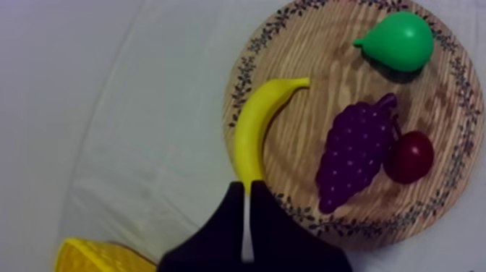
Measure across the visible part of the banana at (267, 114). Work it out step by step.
Actual size: about 12.4 cm
Edges: (238, 174), (284, 79)
Apparent size = sqrt((284 - 238)^2 + (174 - 79)^2) = 106 px
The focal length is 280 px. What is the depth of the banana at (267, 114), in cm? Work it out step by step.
Depth = focal length * actual size / apparent size = 280 * 12.4 / 106 = 32.8 cm
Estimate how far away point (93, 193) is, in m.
0.46
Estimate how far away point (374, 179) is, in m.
0.29
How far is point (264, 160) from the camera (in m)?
0.33
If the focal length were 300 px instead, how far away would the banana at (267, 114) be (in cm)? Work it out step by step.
Depth = focal length * actual size / apparent size = 300 * 12.4 / 106 = 35.1 cm
